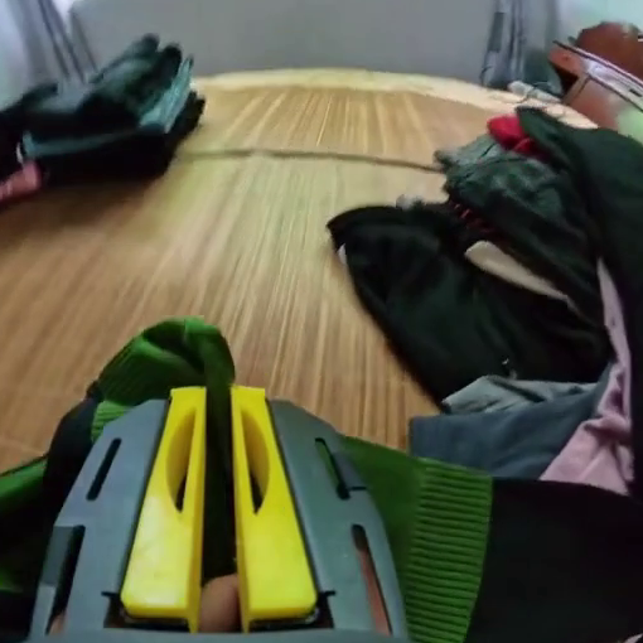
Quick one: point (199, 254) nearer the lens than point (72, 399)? no
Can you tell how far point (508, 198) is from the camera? I'd estimate 48.0 cm.
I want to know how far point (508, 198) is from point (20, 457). I'd say 74.2 cm.
